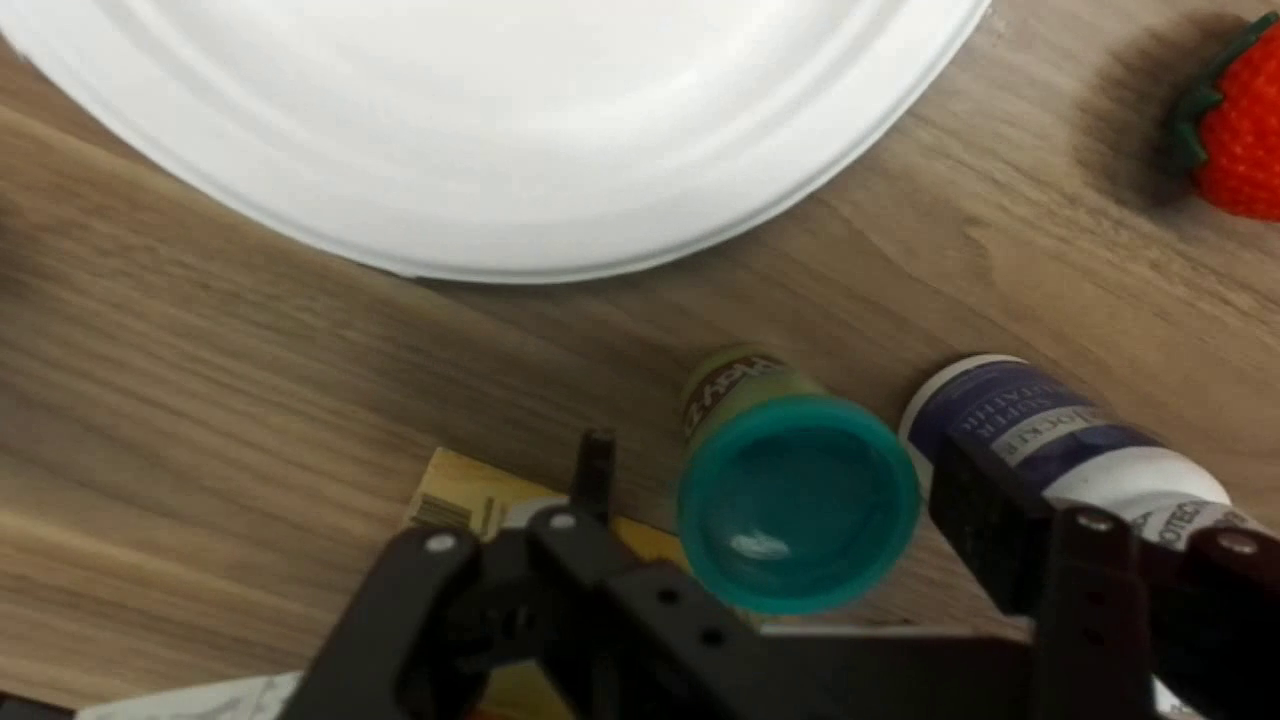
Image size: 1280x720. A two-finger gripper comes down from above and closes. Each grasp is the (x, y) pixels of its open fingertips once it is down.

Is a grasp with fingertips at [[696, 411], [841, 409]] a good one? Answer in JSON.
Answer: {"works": false, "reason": "too_narrow"}

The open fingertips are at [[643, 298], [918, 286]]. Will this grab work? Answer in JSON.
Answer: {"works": false, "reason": "slips"}

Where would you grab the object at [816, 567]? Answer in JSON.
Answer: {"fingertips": [[636, 509], [909, 381]]}

